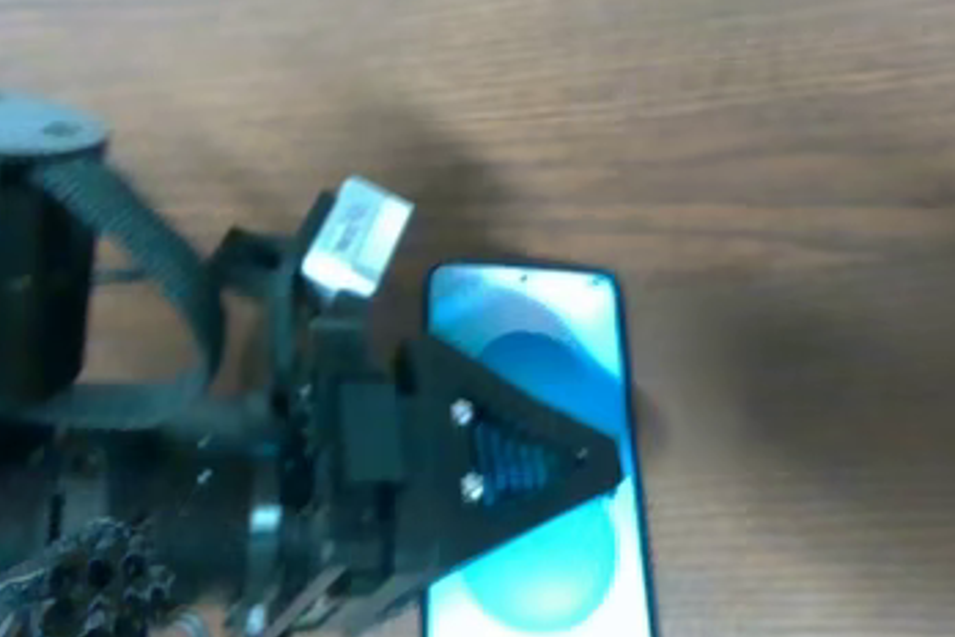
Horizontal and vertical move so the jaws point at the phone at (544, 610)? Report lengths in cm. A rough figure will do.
Left by 1 cm / down by 14 cm.
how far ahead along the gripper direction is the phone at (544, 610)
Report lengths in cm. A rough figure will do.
14 cm.
